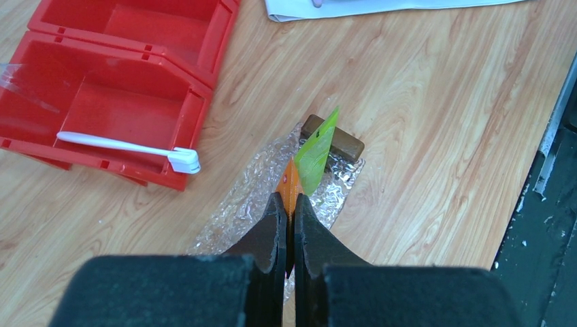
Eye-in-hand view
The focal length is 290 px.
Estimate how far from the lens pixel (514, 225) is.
About 33.8 cm
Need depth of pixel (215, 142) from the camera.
About 34.9 cm
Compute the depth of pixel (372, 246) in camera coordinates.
About 32.6 cm
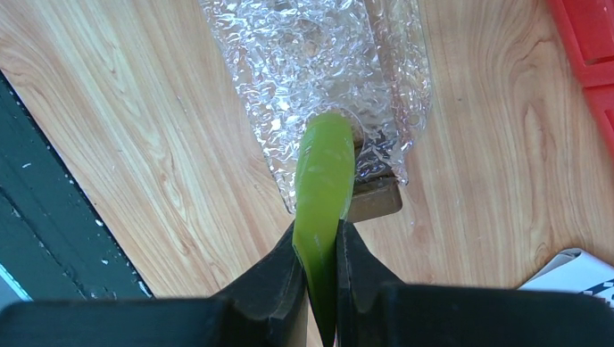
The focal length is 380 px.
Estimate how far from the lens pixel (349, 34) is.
About 18.7 cm
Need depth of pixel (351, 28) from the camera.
About 18.6 cm
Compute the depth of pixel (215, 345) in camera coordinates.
About 3.8 cm
